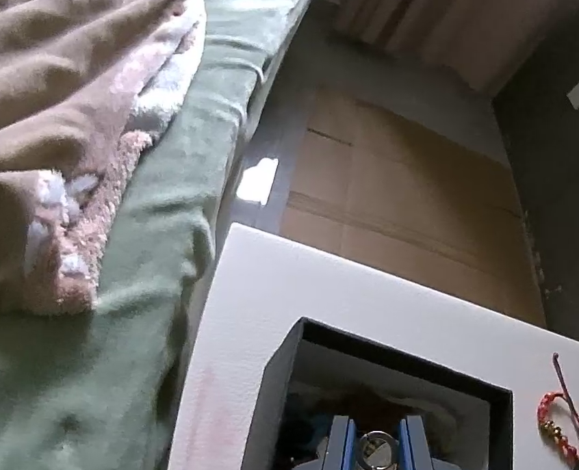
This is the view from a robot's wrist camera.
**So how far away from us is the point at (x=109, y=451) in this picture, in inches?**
~6.2 in

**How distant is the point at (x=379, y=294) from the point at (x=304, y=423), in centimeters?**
~10.7 cm

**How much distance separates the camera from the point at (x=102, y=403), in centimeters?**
~16.9 cm

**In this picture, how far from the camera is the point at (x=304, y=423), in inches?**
~6.0 in

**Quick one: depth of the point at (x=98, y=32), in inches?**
~10.1 in

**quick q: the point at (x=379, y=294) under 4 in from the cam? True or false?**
False

